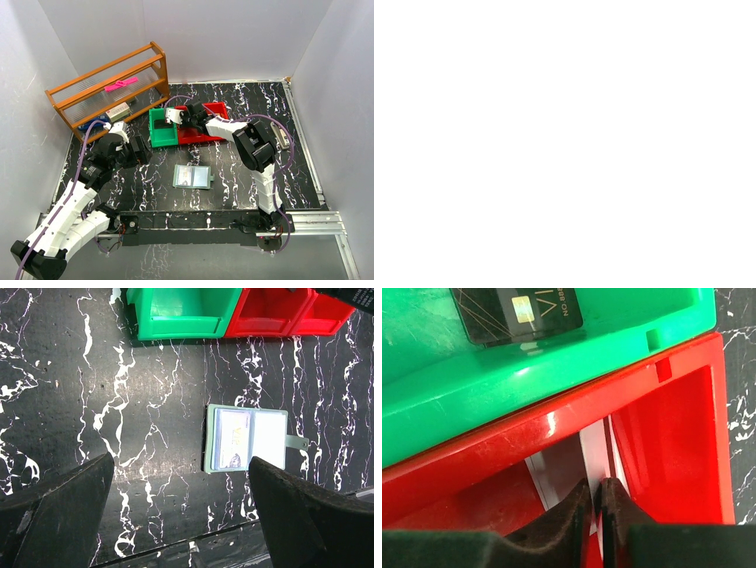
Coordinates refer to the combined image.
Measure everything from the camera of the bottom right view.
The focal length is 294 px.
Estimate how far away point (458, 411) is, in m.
0.064
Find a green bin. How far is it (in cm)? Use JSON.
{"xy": [620, 350], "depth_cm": 8.6}
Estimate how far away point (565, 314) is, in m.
0.148
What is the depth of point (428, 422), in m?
0.061
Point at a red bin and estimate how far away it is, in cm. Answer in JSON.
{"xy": [687, 432], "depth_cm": 13.5}
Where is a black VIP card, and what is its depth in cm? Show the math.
Position in the image: (512, 302)
Edges: (457, 306), (578, 306)
Span in the image = 578 - 457 = 121 px
True span ≈ 5.7 cm
Depth = focal length × true span / span in the image = 294 × 5.7 / 121 = 13.8 cm
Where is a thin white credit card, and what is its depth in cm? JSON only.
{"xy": [596, 450], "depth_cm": 13.5}
